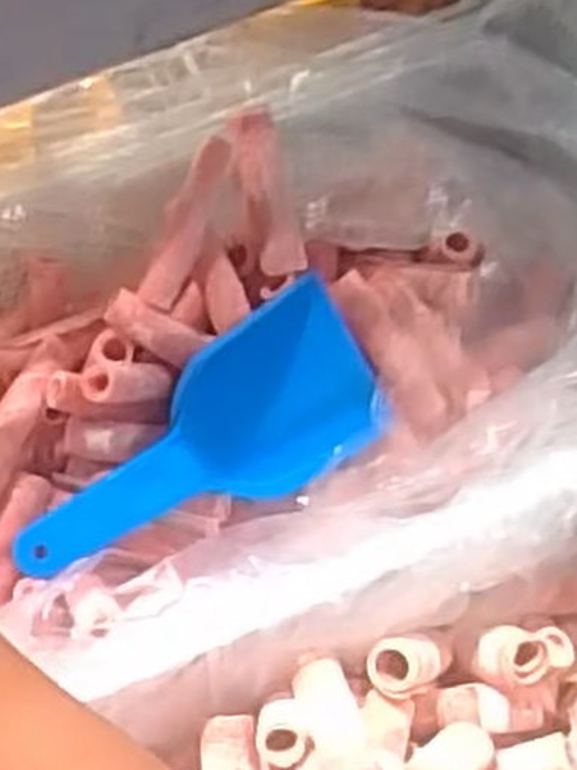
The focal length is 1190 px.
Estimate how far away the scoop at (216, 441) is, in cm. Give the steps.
Edges: (19, 574), (352, 332)
Real span ≈ 21.8 cm
Span in the image = √((352 - 19)² + (574 - 332)²) = 412 px
Depth = focal length × real span / span in the image = 1190 × 21.8 / 412 = 63.0 cm
